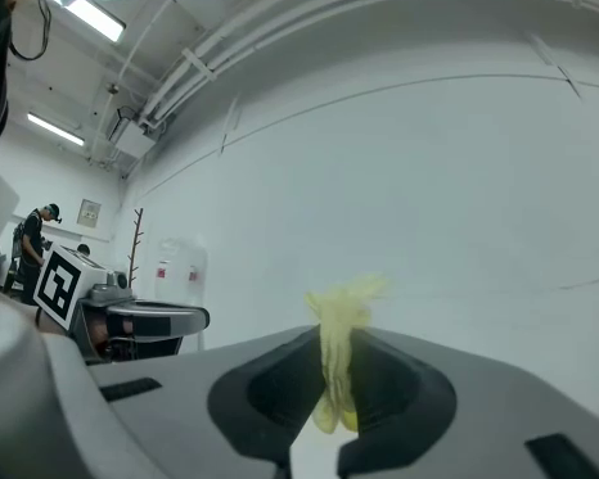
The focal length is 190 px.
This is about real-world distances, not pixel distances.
Query: Between pixel 400,121 and pixel 255,90, what's the distance? Tell me briefly.
Result: The Euclidean distance from pixel 400,121 to pixel 255,90 measures 150.5 cm.
Query: Guess how far pixel 503,138 is from the lens. Tell me briefly.
Result: The picture puts pixel 503,138 at a depth of 46.6 cm.
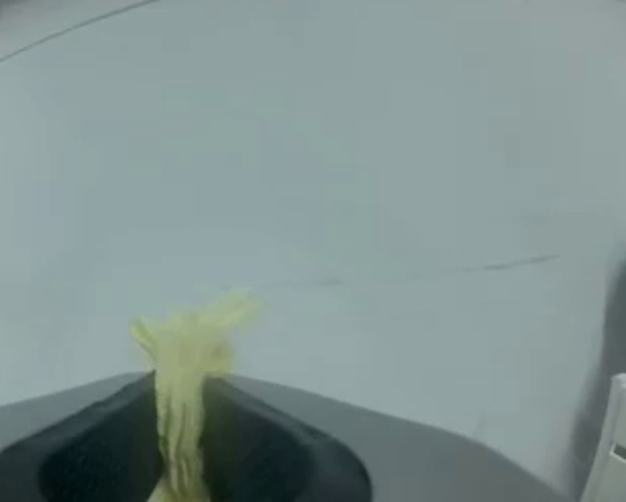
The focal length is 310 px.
Query: Between pixel 317,349 and pixel 121,60, what's the distance? Tell me briefly.
Result: The Euclidean distance from pixel 317,349 to pixel 121,60 measures 112.5 cm.
Query: Guess how far pixel 213,72 is from the lens. Tell me briefly.
Result: The picture puts pixel 213,72 at a depth of 83.0 cm.
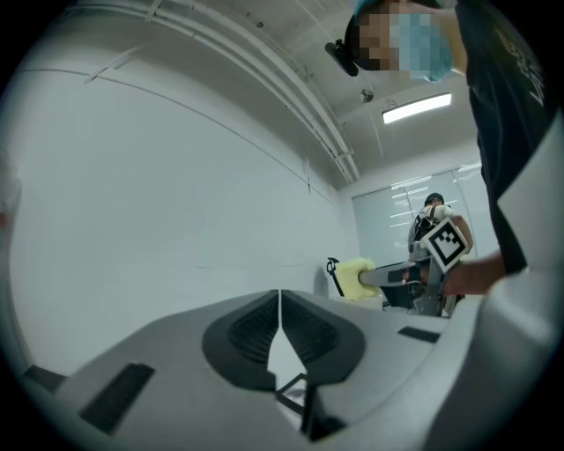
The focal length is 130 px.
Query: Between pixel 357,120 and pixel 203,118, what's the distance? Tell me briefly.
Result: The Euclidean distance from pixel 357,120 to pixel 203,118 measures 298.2 cm.
Query: Guess how far pixel 166,179 is from the lens. Tell me briefly.
Result: The picture puts pixel 166,179 at a depth of 56.3 cm.
